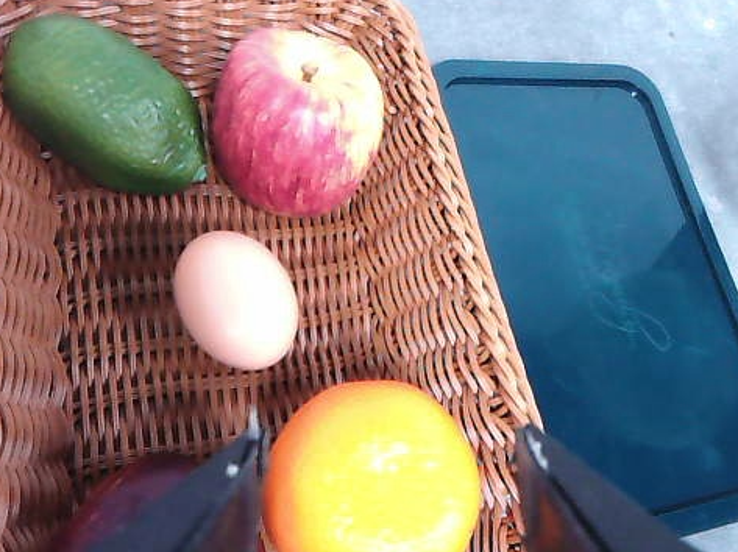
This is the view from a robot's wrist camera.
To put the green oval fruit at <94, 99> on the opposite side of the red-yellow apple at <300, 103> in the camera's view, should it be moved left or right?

Right.

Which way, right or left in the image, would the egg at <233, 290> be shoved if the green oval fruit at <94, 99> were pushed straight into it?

Right.

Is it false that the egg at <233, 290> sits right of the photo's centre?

Yes.

